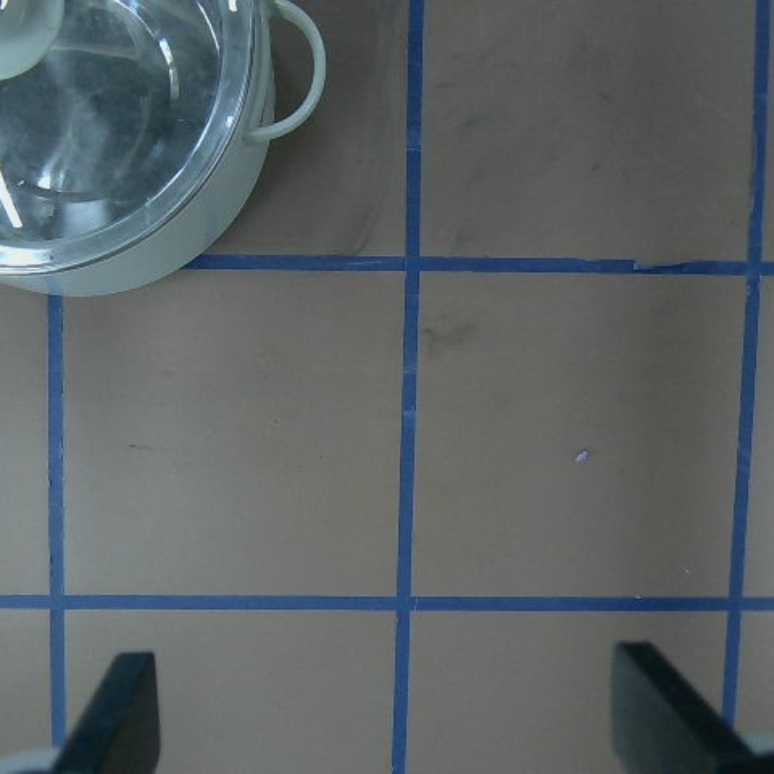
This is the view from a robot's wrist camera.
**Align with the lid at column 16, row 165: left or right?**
left

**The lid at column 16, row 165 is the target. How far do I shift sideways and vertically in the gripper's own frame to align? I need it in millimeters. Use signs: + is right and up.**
[-187, 159]

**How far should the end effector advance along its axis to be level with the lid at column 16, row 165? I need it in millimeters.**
280

